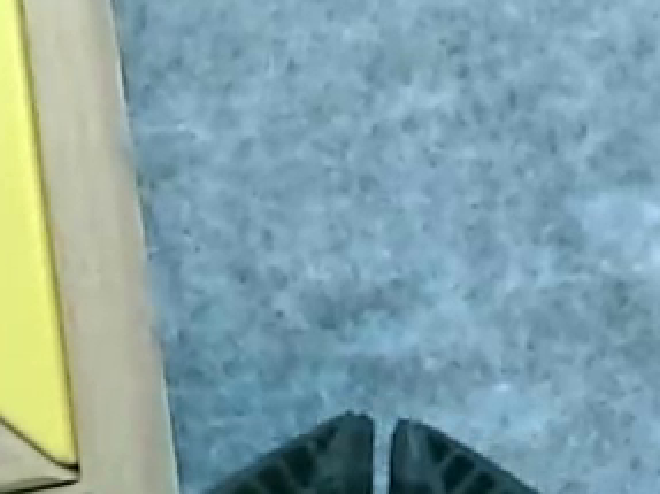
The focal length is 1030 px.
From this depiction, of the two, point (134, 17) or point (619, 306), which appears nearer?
point (619, 306)

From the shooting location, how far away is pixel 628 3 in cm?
14.0

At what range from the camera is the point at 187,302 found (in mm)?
147

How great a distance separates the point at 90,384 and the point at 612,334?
0.069 m

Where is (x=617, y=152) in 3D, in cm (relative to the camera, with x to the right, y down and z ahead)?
(3.9, -1.3, 13.7)

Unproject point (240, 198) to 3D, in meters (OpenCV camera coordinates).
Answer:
(-0.013, -0.007, 0.148)

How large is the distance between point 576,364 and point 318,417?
0.035 m

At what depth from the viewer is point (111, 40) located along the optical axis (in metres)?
0.152

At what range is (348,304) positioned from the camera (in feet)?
0.468

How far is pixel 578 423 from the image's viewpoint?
0.438 feet

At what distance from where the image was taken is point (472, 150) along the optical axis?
0.142 m

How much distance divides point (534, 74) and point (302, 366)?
0.051 m

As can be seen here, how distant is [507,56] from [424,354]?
43 millimetres

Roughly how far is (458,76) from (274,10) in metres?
0.029

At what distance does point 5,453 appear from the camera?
0.139 m

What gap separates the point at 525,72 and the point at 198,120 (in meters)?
0.047

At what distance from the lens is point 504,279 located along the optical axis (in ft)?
0.454

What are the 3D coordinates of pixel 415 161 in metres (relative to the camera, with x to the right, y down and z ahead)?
(0.012, -0.012, 0.143)

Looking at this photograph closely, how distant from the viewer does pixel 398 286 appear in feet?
0.464
